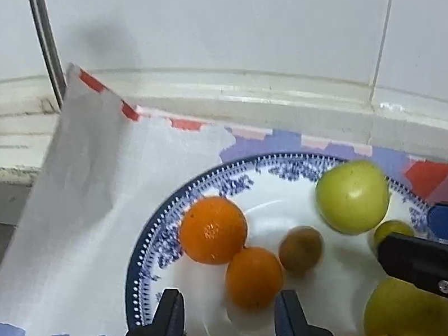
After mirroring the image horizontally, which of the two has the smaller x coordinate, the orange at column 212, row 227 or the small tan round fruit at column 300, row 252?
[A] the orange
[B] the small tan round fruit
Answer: B
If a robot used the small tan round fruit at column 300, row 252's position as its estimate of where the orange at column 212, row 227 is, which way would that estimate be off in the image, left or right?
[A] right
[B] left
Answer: A
